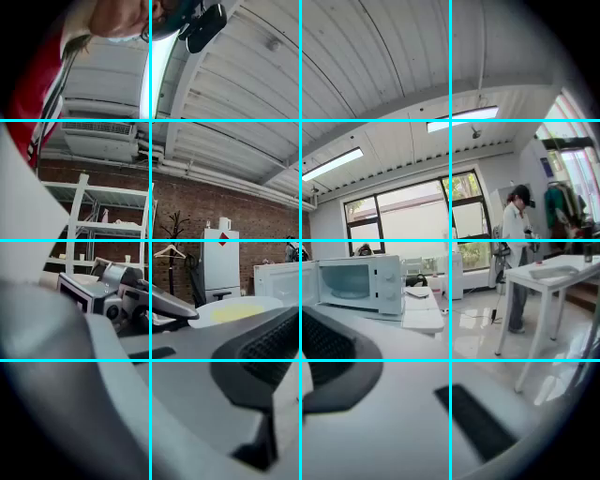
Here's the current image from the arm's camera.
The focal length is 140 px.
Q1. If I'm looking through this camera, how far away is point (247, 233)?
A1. 8.9ft

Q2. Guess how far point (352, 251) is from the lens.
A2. 11.2ft

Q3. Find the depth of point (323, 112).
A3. 4.6ft

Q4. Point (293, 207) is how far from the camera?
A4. 12.4ft

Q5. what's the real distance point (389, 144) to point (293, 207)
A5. 8.6ft

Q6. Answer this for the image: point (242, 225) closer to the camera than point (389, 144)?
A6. no

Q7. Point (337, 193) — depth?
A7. 11.4ft

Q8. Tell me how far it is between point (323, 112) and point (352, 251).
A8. 9.7ft

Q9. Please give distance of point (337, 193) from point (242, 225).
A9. 7.9ft

